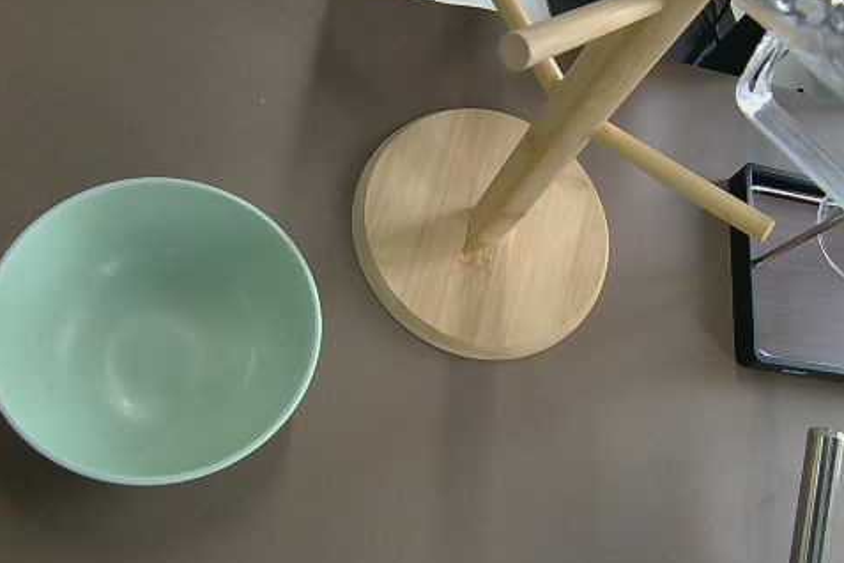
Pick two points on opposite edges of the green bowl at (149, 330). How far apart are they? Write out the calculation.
Physical size: about 13.2 cm
Edge pixels: (150, 179), (150, 484)
Apparent size = 484 - 179 = 305 px
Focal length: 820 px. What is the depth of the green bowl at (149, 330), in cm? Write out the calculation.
Distance = focal length * physical size / apparent size = 820 * 13.2 / 305 = 35.5 cm
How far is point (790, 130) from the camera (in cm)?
25.9
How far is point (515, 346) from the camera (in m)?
0.44
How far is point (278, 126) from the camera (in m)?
0.45
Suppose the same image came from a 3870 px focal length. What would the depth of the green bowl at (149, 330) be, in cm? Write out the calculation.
Distance = focal length * physical size / apparent size = 3870 * 13.2 / 305 = 167.5 cm
